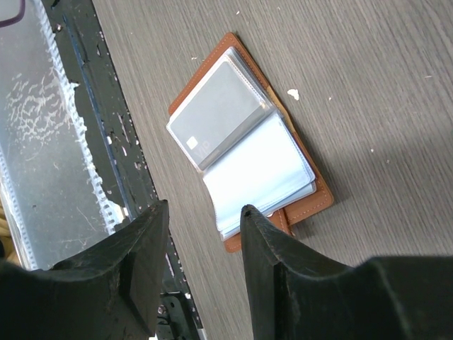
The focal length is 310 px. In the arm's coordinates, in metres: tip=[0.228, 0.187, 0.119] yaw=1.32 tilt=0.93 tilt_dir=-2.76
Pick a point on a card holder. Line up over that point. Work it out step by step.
Card holder: at (299, 210)
Going straight down, the gripper lands at: (282, 182)
Error right in the image ≈ 0.012 m
Error up in the image ≈ -0.020 m
Image right, in the arm's axes = (cos(yaw), sin(yaw)) = (cos(1.32), sin(1.32)) = (0.248, 0.969)
Image up, in the arm's axes = (-sin(yaw), cos(yaw)) = (-0.969, 0.248)
Move = error right × image right + error up × image up = 0.012 × (0.248, 0.969) + (-0.020) × (-0.969, 0.248) = (0.022, 0.007) m
Goal = tip + move = (0.228, 0.187) + (0.022, 0.007) = (0.250, 0.194) m
Length of the move = √(0.022² + 0.007²) = 0.023 m
Lined up before moving (within 0.02 m)? 0.023 ≥ 0.02, so no
